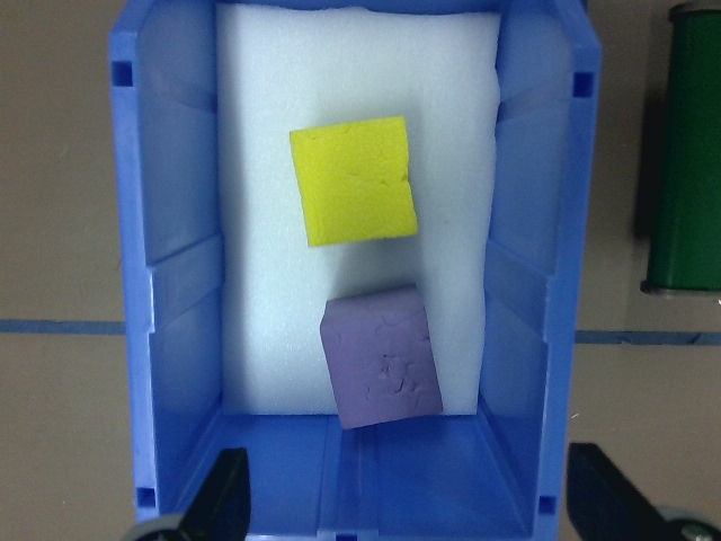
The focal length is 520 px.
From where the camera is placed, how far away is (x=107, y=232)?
0.360m

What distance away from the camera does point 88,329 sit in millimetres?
373

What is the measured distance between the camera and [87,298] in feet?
1.209

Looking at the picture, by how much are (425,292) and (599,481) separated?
216 millimetres

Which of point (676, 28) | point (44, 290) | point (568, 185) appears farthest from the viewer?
point (44, 290)

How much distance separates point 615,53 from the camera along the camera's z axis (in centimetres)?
33.8

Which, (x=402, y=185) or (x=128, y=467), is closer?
(x=402, y=185)

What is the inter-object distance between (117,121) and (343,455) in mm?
214

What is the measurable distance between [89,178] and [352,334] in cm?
21.8

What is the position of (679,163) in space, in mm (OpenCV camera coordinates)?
(175, -59, 288)

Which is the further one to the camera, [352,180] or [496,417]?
[496,417]

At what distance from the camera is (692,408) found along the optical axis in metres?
0.382

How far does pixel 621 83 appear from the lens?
13.43 inches

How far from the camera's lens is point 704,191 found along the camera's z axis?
0.288 m

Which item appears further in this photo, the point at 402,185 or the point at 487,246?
the point at 487,246

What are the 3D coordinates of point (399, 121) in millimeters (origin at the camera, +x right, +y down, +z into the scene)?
(17, -73, 255)

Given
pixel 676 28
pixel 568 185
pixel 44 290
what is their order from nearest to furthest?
pixel 568 185 < pixel 676 28 < pixel 44 290

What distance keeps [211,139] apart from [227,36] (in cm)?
6.1

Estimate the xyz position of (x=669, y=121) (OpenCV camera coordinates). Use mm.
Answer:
(171, -84, 292)

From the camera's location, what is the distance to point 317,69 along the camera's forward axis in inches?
12.26

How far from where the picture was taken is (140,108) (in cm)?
21.8

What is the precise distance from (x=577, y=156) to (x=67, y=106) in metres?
0.319

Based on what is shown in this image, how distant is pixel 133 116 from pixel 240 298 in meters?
0.143
